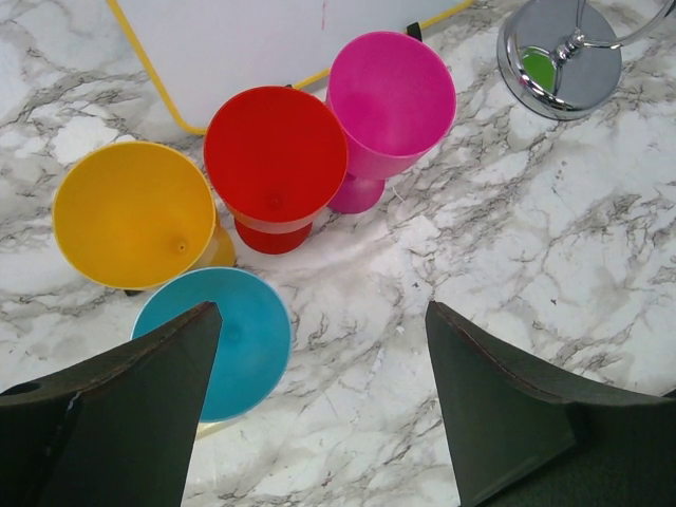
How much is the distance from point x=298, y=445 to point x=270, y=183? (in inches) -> Looks like 9.3 inches.
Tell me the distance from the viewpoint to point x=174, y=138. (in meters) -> Roughly 0.397 meters.
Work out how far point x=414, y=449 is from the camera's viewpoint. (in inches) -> Depth: 15.5 inches.
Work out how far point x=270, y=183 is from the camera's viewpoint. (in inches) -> Depth: 13.0 inches.
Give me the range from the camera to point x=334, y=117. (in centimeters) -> 24.8 centimeters.
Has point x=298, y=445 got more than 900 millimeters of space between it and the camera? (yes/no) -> no
